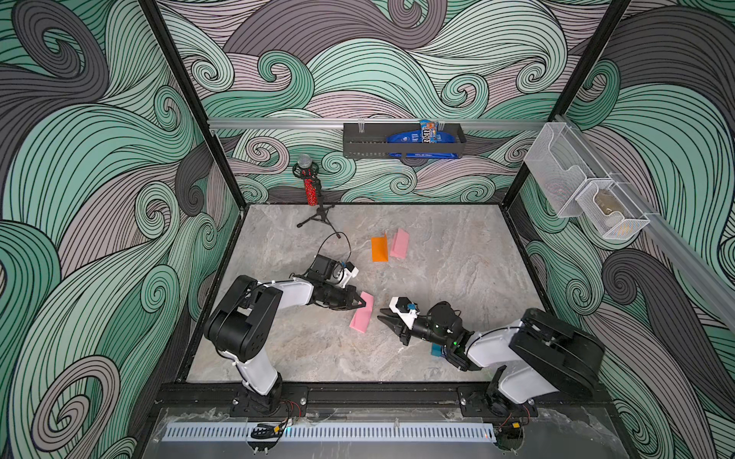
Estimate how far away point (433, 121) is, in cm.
94.7
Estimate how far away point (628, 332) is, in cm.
71.3
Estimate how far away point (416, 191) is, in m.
1.237
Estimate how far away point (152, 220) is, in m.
0.747
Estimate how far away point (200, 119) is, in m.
0.941
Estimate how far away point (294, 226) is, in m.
1.157
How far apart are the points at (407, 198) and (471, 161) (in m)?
0.302
